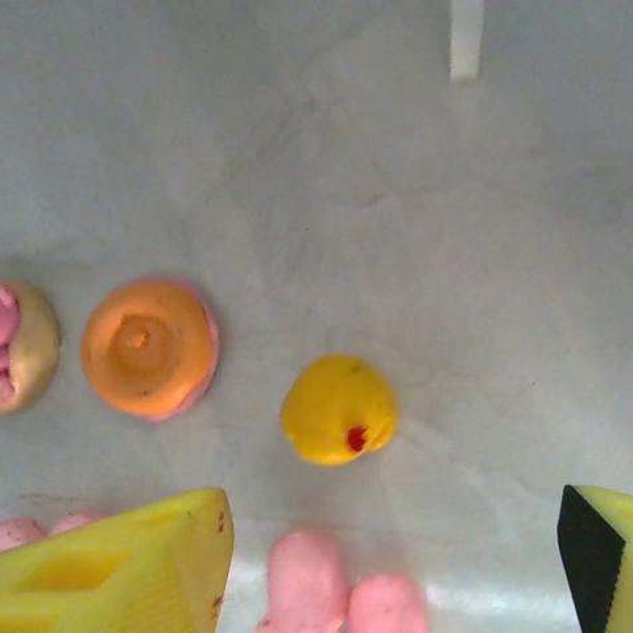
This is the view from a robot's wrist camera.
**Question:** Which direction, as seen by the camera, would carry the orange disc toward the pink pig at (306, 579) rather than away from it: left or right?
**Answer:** Right

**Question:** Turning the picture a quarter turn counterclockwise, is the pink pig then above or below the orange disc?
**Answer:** Above

